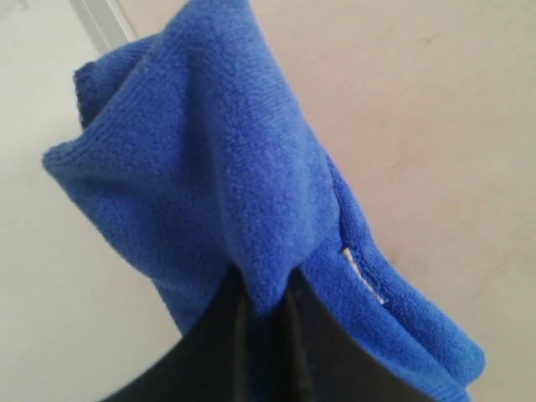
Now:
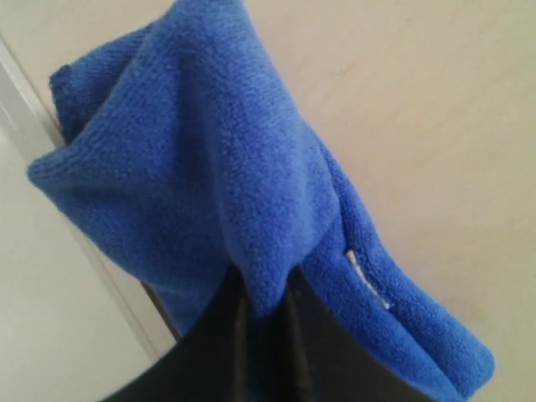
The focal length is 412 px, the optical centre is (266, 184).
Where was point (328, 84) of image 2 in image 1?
[414, 48]
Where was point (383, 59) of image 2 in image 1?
[469, 27]
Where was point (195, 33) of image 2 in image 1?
moved
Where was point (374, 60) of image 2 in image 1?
[460, 27]
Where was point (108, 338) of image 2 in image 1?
hidden
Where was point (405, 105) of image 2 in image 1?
[487, 71]
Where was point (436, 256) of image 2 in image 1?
[505, 213]
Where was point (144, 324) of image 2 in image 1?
hidden
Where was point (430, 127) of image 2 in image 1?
[509, 92]
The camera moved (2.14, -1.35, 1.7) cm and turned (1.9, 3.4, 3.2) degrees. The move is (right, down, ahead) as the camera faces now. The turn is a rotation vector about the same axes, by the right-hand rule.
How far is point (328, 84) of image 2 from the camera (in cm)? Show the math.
In image 1: (414, 48)
Lens distortion: small
With the camera's turn undone = (414, 48) rotated by (-1.9, -3.4, -3.2) degrees = (378, 58)
Shift in x = 378 − 328 = 50 px
Pixels from centre = 378 − 266 = 112 px
Depth = (focal length × move right − pixels from centre × move ahead) / shift = (412 × 2.14 − 112 × 1.7) / 50 = (881.68 − 190.4) / 50 = 691.28 / 50 = 13.8 cm
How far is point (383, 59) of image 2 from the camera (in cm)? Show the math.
In image 1: (469, 27)
Lens distortion: small
With the camera's turn undone = (469, 27) rotated by (-1.9, -3.4, -3.2) degrees = (429, 36)
Shift in x = 429 − 383 = 46 px
Pixels from centre = 429 − 266 = 163 px
Depth = (focal length × move right − pixels from centre × move ahead) / shift = (412 × 2.14 − 163 × 1.7) / 46 = (881.68 − 277.1) / 46 = 604.58 / 46 = 13.1 cm
